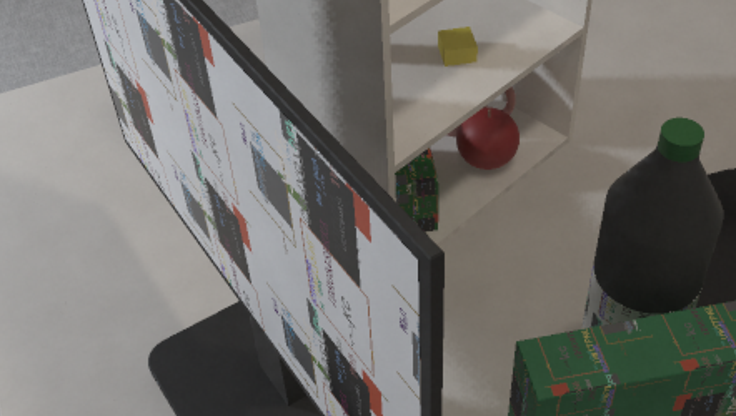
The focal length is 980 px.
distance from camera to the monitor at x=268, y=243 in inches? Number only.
26.6

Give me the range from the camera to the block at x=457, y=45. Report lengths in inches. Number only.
38.9

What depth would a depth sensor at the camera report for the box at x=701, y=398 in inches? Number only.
28.5

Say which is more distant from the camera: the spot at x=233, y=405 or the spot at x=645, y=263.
spot at x=233, y=405

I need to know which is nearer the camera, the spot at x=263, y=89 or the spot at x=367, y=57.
spot at x=263, y=89

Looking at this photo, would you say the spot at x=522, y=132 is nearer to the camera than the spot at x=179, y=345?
No

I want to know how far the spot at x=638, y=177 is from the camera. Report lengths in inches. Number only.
28.9

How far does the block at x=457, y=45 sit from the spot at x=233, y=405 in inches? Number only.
16.3

